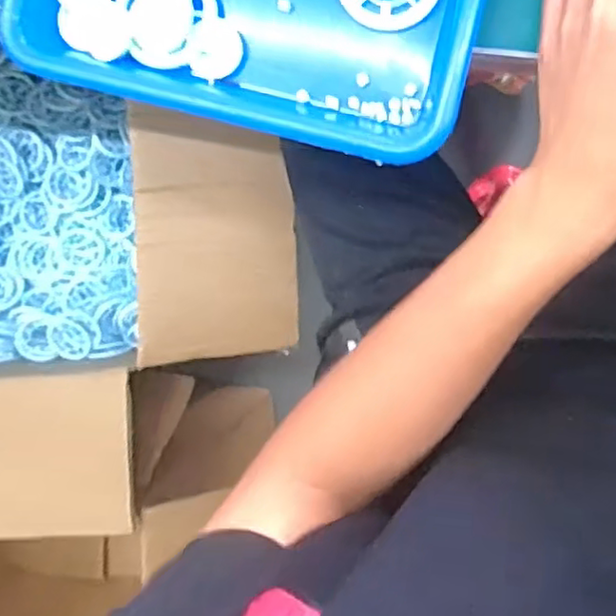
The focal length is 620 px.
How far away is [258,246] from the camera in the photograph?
75.9cm

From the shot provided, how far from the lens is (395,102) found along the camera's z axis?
1.055 feet

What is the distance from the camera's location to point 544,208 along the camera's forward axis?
274mm

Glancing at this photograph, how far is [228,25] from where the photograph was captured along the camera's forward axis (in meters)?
0.341

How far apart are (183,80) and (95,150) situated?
535 millimetres

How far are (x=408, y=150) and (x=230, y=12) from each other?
13.2cm

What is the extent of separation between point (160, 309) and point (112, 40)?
43.2 cm

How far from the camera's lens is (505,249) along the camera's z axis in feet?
0.950

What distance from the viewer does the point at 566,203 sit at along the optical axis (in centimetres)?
26.5

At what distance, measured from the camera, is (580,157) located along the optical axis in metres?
0.256

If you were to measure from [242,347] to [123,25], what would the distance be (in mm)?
482

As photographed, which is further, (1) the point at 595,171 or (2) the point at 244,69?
(2) the point at 244,69

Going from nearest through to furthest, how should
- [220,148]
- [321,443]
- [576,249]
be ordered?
[576,249]
[321,443]
[220,148]

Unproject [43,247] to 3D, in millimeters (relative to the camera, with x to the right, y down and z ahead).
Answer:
(-346, -93, 930)

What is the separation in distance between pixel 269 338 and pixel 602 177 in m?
0.569

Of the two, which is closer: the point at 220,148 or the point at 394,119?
the point at 394,119

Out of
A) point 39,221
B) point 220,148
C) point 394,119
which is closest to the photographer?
point 394,119

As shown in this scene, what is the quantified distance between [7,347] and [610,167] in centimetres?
88.9

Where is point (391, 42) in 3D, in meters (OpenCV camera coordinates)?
(0.044, -0.144, 0.316)

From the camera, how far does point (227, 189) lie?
72.7 cm

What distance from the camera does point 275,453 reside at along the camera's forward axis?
376 millimetres

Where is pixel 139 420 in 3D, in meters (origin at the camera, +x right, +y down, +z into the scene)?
(-0.179, 0.116, 0.787)

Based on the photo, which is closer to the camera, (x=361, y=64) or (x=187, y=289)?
(x=361, y=64)
